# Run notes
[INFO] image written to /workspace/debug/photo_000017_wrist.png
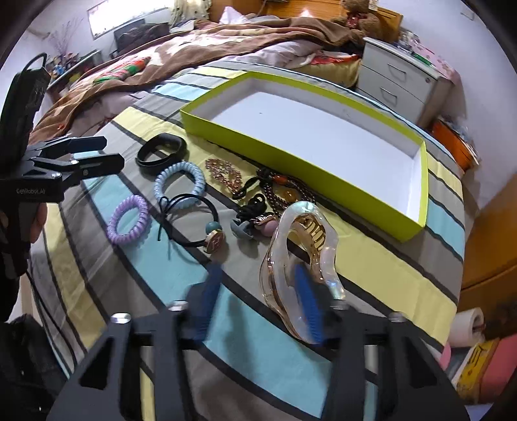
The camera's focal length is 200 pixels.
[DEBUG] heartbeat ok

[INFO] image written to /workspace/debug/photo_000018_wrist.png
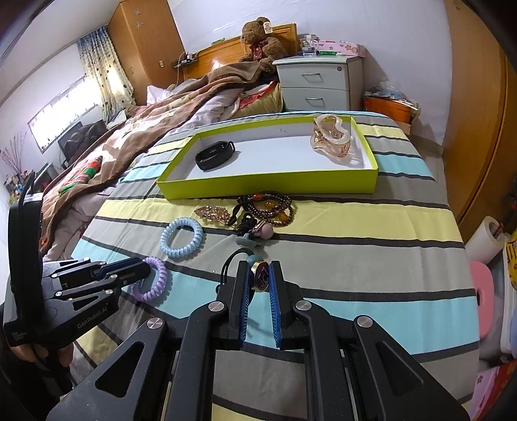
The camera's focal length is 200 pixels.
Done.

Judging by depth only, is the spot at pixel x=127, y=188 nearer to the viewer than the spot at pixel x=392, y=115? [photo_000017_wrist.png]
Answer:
yes
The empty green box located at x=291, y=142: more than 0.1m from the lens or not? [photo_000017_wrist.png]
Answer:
yes
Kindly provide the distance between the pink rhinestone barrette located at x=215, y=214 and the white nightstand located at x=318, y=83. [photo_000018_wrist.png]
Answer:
0.942m
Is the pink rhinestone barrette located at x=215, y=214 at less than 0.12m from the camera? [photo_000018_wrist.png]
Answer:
no
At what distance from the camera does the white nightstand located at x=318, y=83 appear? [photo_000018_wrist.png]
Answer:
0.792m
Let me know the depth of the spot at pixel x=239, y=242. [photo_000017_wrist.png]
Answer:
0.156m
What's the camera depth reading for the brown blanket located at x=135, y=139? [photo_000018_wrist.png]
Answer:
0.708m
